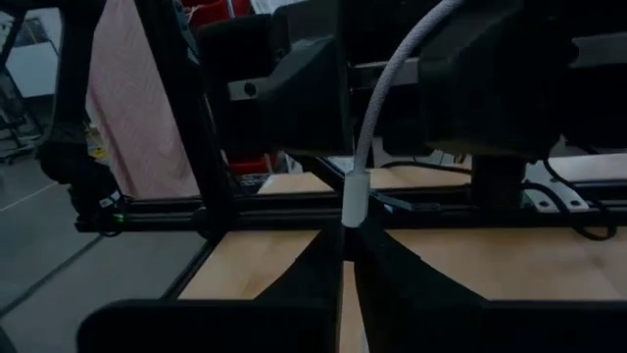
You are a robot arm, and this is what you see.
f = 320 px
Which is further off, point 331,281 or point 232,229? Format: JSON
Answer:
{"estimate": "point 232,229"}
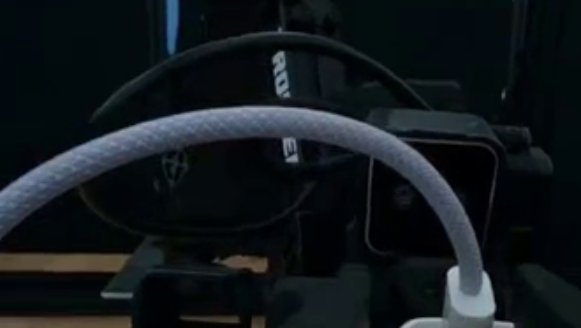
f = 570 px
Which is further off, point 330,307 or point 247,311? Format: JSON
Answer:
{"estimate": "point 247,311"}
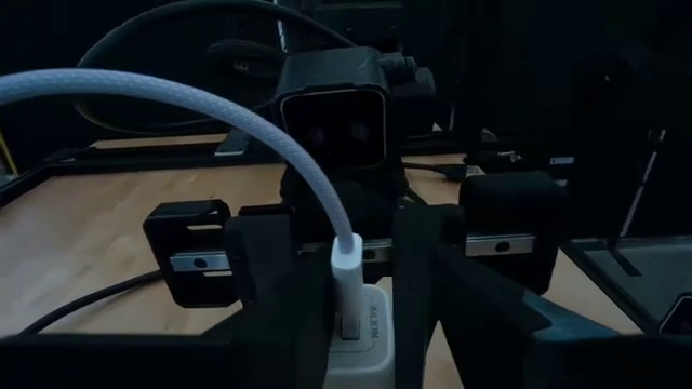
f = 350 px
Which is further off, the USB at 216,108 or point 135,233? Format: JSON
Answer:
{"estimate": "point 135,233"}
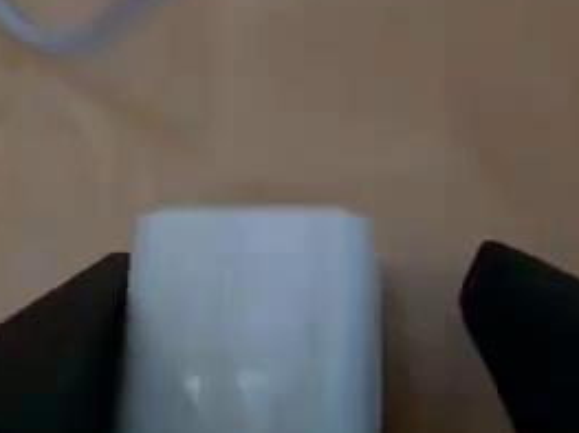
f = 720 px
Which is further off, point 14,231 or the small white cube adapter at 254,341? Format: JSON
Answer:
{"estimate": "point 14,231"}
